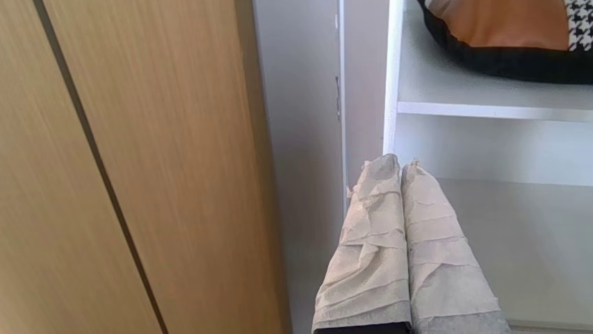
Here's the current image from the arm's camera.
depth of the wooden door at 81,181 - 49.6 cm.
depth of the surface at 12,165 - 49.5 cm.
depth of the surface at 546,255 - 94.7 cm.
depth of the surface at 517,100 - 61.7 cm.
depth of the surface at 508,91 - 63.3 cm.
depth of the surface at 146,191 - 49.2 cm.
